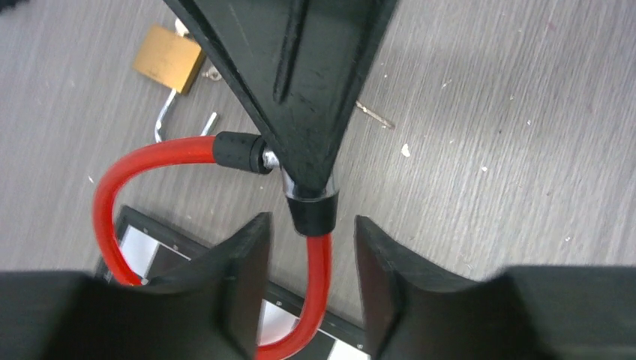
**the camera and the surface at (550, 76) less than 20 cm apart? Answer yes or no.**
No.

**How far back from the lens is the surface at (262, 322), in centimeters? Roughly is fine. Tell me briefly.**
It's 26 cm away.

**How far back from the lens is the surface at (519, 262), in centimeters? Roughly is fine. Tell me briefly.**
Roughly 25 cm.

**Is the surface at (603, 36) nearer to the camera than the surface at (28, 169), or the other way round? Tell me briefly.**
The surface at (603, 36).

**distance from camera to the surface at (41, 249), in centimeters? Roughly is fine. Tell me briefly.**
Its depth is about 35 cm.

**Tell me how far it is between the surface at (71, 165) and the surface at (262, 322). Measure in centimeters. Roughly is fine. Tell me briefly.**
My estimate is 27 cm.

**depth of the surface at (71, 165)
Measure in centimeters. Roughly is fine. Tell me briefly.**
Estimated at 35 cm.

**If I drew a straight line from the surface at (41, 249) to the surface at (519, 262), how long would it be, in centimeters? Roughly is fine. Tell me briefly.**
46 cm or so.

